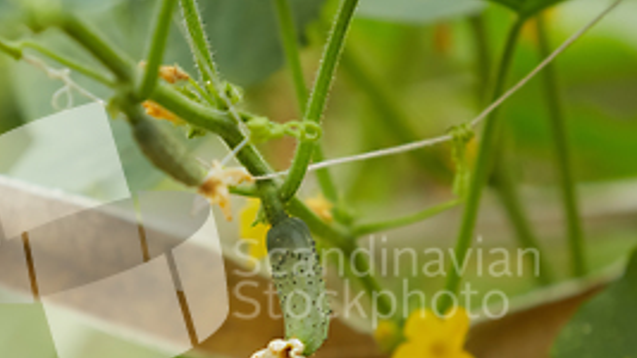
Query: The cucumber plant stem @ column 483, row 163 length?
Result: About 10.8 centimetres
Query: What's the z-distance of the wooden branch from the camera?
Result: About 44.0 centimetres
